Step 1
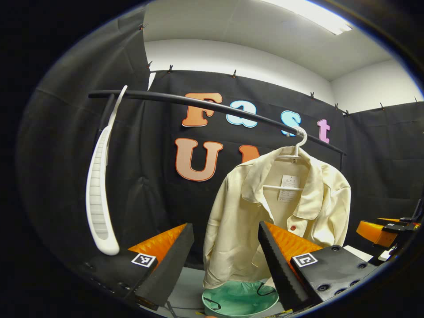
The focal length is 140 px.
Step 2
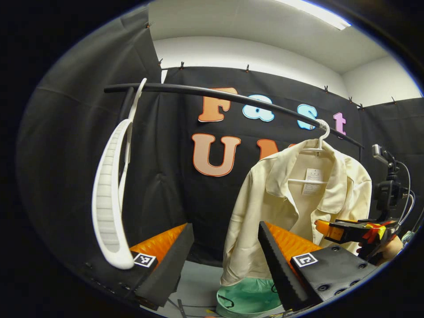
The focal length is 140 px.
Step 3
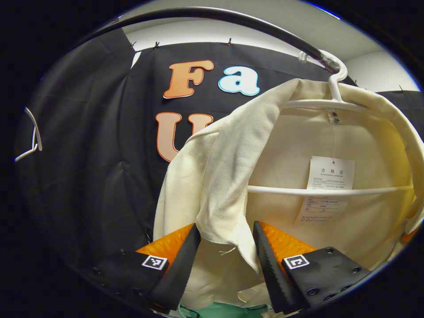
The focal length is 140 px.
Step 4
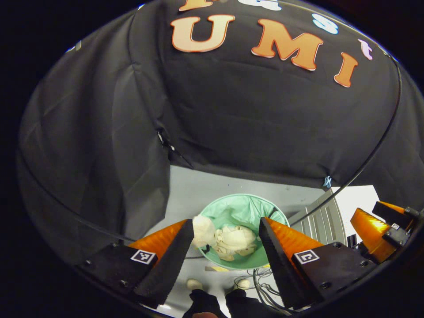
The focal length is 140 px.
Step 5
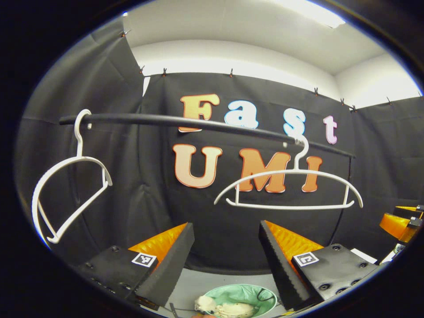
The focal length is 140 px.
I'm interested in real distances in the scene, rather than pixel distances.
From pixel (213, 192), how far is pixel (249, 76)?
103.8 centimeters
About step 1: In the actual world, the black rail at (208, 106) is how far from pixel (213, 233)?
37.8 centimeters
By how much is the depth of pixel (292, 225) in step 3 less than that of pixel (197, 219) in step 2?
87.2 centimeters
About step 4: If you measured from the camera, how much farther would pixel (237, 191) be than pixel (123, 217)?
51.1 centimeters
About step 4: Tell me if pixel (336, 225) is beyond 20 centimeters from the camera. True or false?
true
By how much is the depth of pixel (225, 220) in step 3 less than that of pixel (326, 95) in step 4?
35.8 centimeters
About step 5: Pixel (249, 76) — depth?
92.4 centimeters
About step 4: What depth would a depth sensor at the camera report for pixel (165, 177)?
110.4 centimeters
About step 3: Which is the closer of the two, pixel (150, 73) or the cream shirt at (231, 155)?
the cream shirt at (231, 155)
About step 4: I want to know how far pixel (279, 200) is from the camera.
116.2 centimeters
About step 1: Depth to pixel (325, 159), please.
83.9 centimeters
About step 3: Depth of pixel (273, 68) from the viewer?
62.5 centimeters
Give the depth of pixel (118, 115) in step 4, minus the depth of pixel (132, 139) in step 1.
-22.2 centimeters
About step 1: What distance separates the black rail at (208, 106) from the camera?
25.5 centimeters
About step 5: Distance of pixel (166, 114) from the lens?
94.0 centimeters
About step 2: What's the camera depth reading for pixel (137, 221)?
69.2 centimeters
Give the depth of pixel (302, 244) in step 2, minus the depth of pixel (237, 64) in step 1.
-105.4 centimeters
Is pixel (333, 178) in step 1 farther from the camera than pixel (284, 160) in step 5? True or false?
false
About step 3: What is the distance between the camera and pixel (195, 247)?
10.0 centimeters
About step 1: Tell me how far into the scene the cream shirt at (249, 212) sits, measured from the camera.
36.7 centimeters
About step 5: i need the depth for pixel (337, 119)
72.4 centimeters
